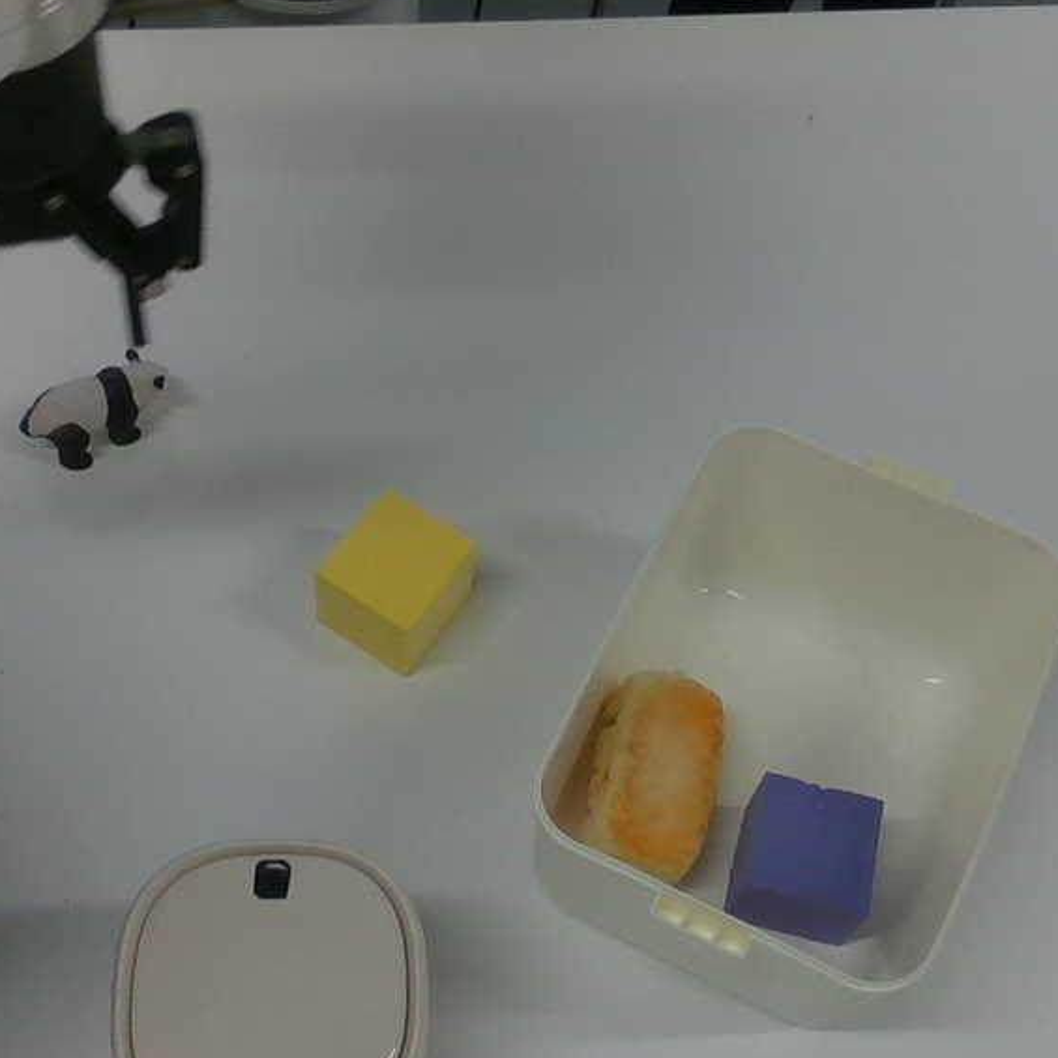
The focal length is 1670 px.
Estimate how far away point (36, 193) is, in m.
0.618
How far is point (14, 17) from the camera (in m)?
0.510
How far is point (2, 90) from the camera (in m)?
0.543
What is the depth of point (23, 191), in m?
0.617
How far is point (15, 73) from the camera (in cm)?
54.8
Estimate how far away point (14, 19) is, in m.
0.510
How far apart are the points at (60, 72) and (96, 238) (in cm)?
9.4
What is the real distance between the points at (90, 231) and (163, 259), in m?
0.042
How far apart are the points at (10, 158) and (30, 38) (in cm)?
5.4
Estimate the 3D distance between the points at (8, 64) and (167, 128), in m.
0.113
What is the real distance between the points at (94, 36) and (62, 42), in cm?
2.9
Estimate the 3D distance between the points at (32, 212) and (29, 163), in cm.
5.5
